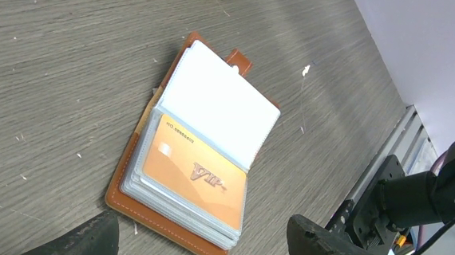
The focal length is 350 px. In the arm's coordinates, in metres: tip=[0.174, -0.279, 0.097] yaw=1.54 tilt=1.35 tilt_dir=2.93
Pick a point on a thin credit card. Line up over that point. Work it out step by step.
Thin credit card: at (185, 165)
Spot straight below the gripper: (117, 251)
Error right in the image ≈ 0.034 m
Error up in the image ≈ 0.060 m
Image right, in the arm's axes = (cos(yaw), sin(yaw)) = (cos(1.54), sin(1.54)) = (0.031, 1.000)
Image up, in the arm's axes = (-sin(yaw), cos(yaw)) = (-1.000, 0.031)
Move = error right * image right + error up * image up = 0.034 * (0.031, 1.000) + 0.060 * (-1.000, 0.031) = (-0.059, 0.036) m
Goal = tip + move = (0.174, -0.279) + (-0.059, 0.036) = (0.115, -0.243) m
Distance to move = sqrt((-0.059)^2 + 0.036^2) = 0.069 m
Lined up before moving (within 0.02 m)? 0.069 >= 0.02, so no
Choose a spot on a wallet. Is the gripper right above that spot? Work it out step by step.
Wallet: at (178, 187)
Spot straight below the gripper: (117, 251)
Error right in the image ≈ 0.028 m
Error up in the image ≈ 0.042 m
Image right, in the arm's axes = (cos(yaw), sin(yaw)) = (cos(1.54), sin(1.54)) = (0.031, 1.000)
Image up, in the arm's axes = (-sin(yaw), cos(yaw)) = (-1.000, 0.031)
Move = error right * image right + error up * image up = 0.028 * (0.031, 1.000) + 0.042 * (-1.000, 0.031) = (-0.041, 0.029) m
Goal = tip + move = (0.174, -0.279) + (-0.041, 0.029) = (0.133, -0.250) m
Distance to move = sqrt((-0.041)^2 + 0.029^2) = 0.050 m
Lined up (within 0.02 m)? 0.050 >= 0.02, so no
